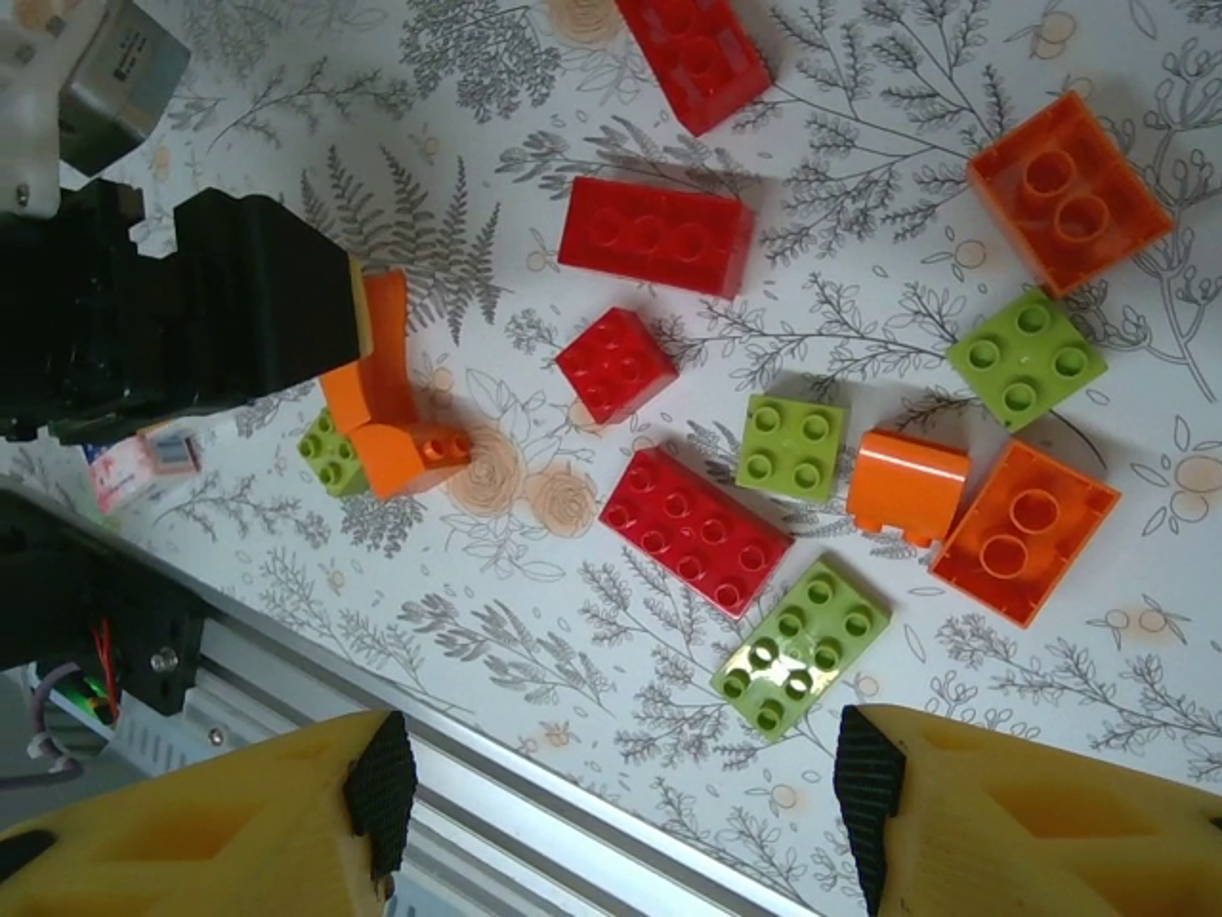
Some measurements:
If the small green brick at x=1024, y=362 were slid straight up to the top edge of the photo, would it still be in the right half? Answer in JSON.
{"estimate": "yes"}

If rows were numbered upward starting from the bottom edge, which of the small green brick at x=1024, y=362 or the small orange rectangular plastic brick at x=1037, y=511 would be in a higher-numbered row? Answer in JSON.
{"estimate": "the small green brick"}

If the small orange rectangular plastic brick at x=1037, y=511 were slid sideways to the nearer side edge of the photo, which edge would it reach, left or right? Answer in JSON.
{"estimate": "right"}

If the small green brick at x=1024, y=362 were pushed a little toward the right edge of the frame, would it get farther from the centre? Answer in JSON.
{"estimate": "yes"}

